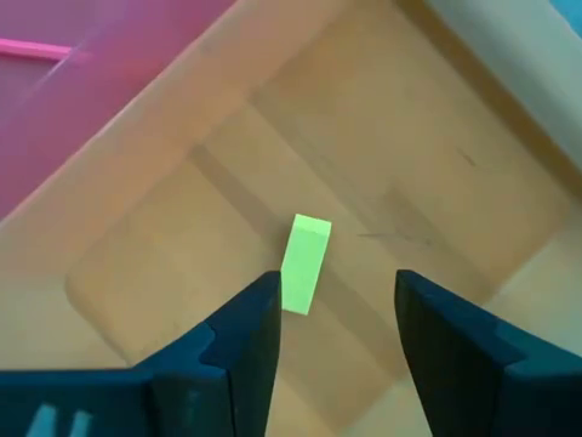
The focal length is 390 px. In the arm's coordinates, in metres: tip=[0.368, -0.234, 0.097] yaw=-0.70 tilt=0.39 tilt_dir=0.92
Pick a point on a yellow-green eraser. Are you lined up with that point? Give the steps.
Yellow-green eraser: at (304, 262)
Spot straight below the gripper: (329, 259)
Offset right in the image ≈ -0.014 m
Offset up in the image ≈ -0.001 m
Image right, in the arm's axes = (cos(yaw), sin(yaw)) = (cos(-0.70), sin(-0.70)) = (0.765, -0.644)
Image up, in the arm's axes = (-sin(yaw), cos(yaw)) = (0.644, 0.765)
Move = offset right × image right + offset up × image up = -0.014 × (0.765, -0.644) + (-0.001) × (0.644, 0.765) = (-0.011, 0.008) m
Target = tip + move = (0.368, -0.234) + (-0.011, 0.008) = (0.357, -0.226) m
Length of the move = √((-0.011)² + 0.008²) = 0.014 m
Lined up (within 0.02 m)? 0.014 < 0.02, so yes
